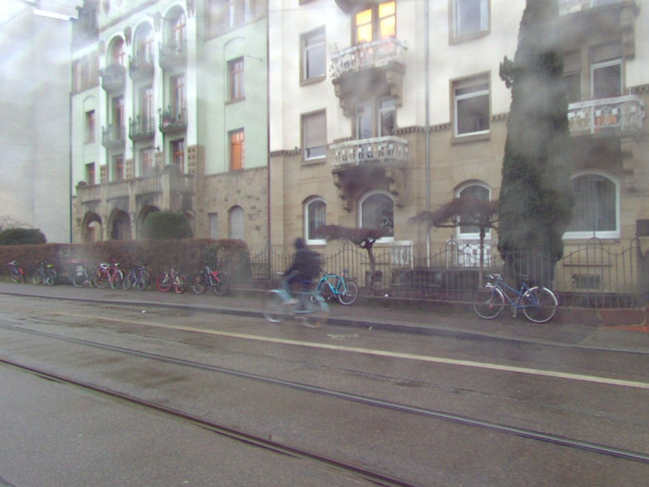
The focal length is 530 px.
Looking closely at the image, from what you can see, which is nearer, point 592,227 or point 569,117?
point 569,117

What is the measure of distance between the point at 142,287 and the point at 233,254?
3994 mm

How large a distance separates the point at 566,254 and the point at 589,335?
1.75 meters

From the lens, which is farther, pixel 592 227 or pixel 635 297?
pixel 592 227

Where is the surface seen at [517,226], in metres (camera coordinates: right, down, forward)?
(4.24, -0.38, 11.28)

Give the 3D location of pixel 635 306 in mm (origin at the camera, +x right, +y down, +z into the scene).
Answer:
(6130, 1203, 10032)

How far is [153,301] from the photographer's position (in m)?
16.5

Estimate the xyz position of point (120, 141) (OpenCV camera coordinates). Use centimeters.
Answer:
(-1264, -620, 3367)

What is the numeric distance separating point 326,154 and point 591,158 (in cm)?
1070

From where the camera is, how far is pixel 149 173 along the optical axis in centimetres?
2921

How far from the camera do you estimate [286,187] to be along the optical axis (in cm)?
2370

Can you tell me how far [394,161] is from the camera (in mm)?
19594

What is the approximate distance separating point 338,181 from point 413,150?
320 centimetres

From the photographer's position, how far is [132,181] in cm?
2844

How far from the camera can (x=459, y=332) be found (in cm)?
960

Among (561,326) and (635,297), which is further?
(635,297)

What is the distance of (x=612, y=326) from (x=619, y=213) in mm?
6344

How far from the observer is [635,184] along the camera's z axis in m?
14.1

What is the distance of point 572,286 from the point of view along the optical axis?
15.3m

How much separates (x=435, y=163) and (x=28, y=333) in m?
13.6

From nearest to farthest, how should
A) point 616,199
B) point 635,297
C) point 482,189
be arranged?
1. point 635,297
2. point 616,199
3. point 482,189

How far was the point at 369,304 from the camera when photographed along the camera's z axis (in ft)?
43.6

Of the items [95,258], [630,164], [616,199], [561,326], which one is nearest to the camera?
[561,326]
